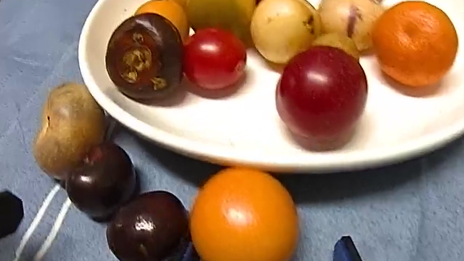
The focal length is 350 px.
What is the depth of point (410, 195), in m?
0.14
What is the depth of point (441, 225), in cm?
13.0
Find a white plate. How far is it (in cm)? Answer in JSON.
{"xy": [239, 128], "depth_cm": 16.0}
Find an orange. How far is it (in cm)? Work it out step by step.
Pixel: (245, 229)
Opposite edges: (190, 225), (298, 225)
Apparent size = 298 − 190 = 108 px
Real size ≈ 3.5 cm
Distance from the camera = focal length × real size / apparent size = 350 × 3.5 / 108 = 11.3 cm
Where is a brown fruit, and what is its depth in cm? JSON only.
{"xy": [73, 125], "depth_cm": 13.2}
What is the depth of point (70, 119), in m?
0.13
